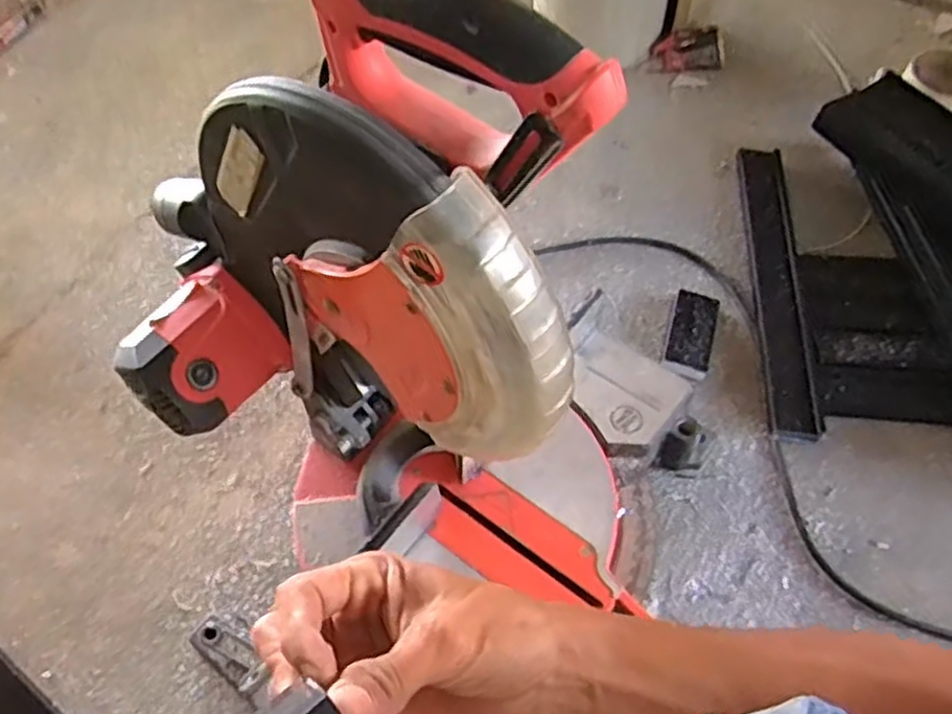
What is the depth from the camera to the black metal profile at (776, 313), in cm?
82.5
